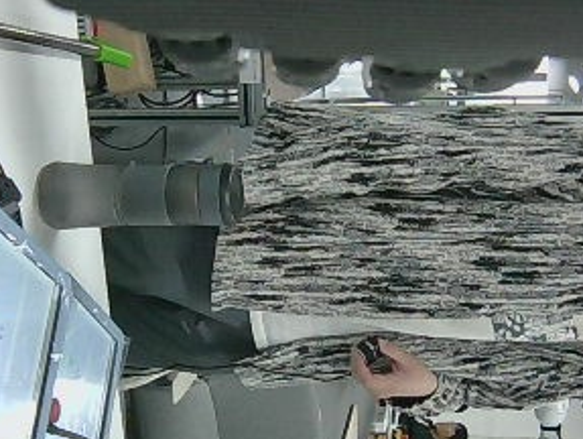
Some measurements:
- the spot at pixel <1, 265> camera depth: 0.83 meters.
- distance camera to the spot at pixel <321, 291>: 1.33 meters.
- the spot at pixel <131, 3>/the spot at pixel <535, 240> closer to camera: The spot at pixel <131, 3>.
- distance between the spot at pixel <321, 291> and the spot at pixel <131, 3>: 1.24 meters.
- viewer distance to the spot at pixel <267, 279>: 1.34 meters.
- the spot at pixel <476, 370> camera range: 1.35 meters.
- distance camera to the spot at pixel <579, 53>: 0.10 meters.
- the spot at pixel <535, 240> ↔ the spot at pixel <267, 279> distance: 0.38 meters.
